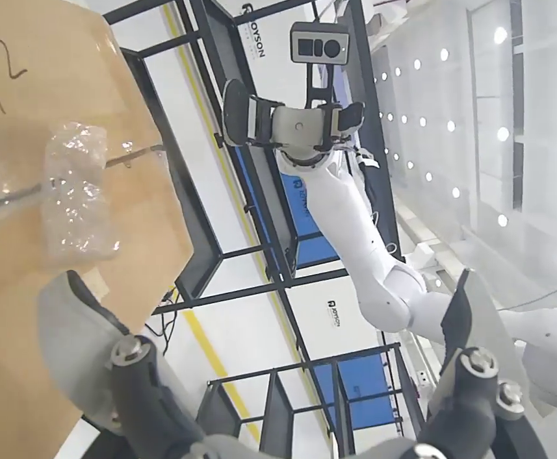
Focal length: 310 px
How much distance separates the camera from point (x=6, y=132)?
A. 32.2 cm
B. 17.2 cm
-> B.
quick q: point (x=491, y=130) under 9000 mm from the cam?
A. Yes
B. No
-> A.
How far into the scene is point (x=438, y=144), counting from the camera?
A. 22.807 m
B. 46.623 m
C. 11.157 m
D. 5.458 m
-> D.
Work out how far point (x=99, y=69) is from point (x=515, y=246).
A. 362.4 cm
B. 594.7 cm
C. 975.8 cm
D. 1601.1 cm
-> B.
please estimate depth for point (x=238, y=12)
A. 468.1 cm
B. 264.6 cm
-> B.
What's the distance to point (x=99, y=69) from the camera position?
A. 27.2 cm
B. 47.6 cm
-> A.
